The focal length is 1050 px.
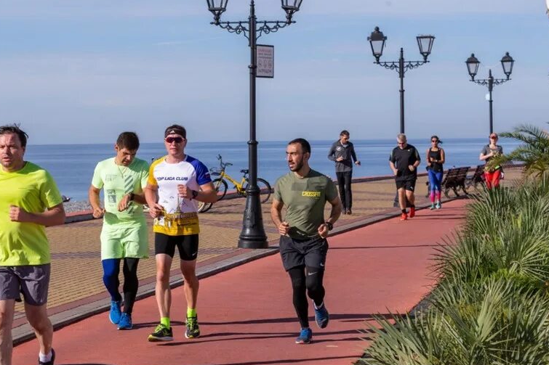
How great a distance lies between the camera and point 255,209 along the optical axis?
16.6 metres

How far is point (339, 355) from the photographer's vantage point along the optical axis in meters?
8.53

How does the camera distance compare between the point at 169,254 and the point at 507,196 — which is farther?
the point at 507,196

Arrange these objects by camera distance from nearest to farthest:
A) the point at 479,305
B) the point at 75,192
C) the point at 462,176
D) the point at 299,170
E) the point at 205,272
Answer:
the point at 479,305
the point at 299,170
the point at 205,272
the point at 462,176
the point at 75,192

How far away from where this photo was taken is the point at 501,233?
11.6 metres

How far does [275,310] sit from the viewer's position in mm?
10710

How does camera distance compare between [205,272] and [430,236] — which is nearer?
[205,272]

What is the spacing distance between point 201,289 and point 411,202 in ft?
36.3

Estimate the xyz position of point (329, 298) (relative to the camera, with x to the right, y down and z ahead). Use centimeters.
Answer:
(60, 127, 1147)

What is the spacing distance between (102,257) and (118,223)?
40 cm

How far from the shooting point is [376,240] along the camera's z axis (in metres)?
18.0

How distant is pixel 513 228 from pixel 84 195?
49.5 meters

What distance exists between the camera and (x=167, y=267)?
29.7 ft

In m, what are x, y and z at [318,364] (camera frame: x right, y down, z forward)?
(0.34, 1.42, 8.15)

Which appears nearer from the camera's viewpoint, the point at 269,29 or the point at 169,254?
the point at 169,254

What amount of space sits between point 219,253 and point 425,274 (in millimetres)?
3723

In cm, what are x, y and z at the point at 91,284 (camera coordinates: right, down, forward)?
(-219, 123, 1254)

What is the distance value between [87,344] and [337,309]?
2.90 metres

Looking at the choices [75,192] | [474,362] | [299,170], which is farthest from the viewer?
[75,192]

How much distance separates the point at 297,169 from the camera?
8919 mm

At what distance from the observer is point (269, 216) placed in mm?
23417

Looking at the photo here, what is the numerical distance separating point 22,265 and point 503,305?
3.28 meters

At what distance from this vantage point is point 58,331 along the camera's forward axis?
9.58m
